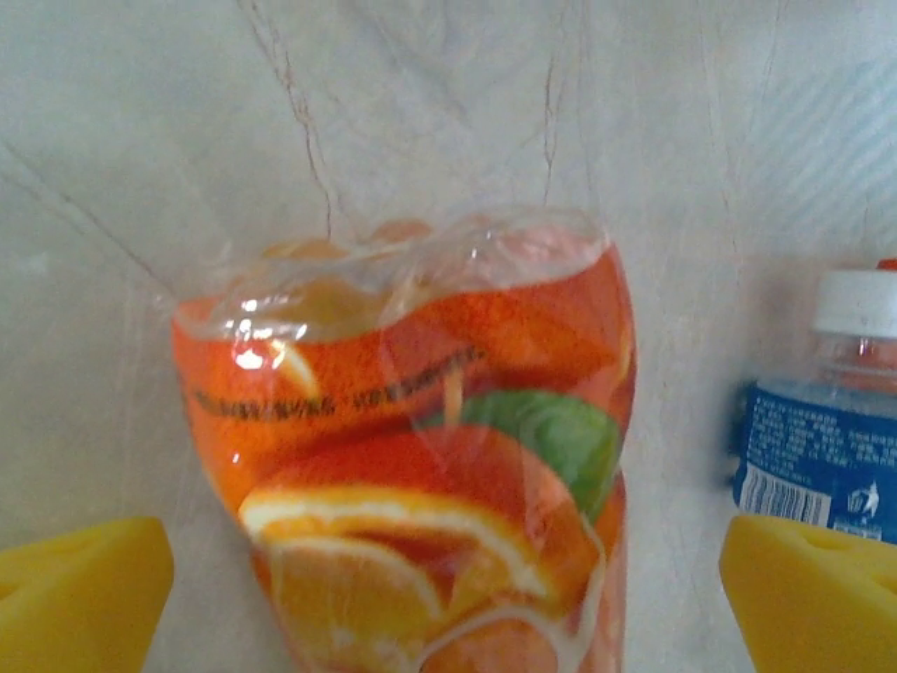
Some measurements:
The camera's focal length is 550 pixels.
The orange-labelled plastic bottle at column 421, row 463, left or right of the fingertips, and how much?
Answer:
left by 0.003 m
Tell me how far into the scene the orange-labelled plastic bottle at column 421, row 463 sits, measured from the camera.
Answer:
0.058 m
